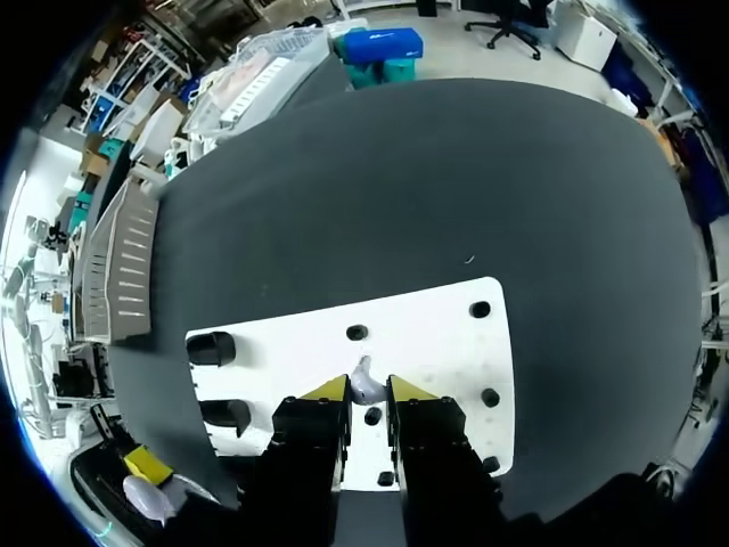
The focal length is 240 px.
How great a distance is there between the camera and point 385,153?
17.9 centimetres

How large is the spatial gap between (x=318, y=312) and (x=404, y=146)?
152mm

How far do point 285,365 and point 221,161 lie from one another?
0.257 metres

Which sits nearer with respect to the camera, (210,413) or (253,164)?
(210,413)

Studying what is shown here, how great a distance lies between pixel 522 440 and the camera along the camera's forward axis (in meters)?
0.131

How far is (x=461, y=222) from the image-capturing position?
0.160 m

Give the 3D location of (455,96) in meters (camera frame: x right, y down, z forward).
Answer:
(0.084, -0.186, 0.170)

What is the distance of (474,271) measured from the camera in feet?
0.509

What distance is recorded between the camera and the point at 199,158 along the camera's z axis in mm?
248

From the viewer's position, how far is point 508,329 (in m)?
0.145

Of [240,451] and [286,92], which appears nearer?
[240,451]

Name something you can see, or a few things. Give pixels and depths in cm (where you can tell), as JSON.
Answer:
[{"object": "board", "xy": [433, 331], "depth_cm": 15.0}, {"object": "small lilac earbud", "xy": [363, 381]}]

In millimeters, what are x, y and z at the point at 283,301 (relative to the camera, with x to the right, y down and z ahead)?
(-70, 12, 186)

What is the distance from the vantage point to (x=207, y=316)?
0.678 ft

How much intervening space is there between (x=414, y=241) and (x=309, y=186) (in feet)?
0.339

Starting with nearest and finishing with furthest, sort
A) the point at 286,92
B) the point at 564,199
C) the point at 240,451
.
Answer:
1. the point at 564,199
2. the point at 240,451
3. the point at 286,92

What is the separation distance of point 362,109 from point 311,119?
0.183 ft

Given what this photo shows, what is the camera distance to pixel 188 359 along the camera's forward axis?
0.211 m
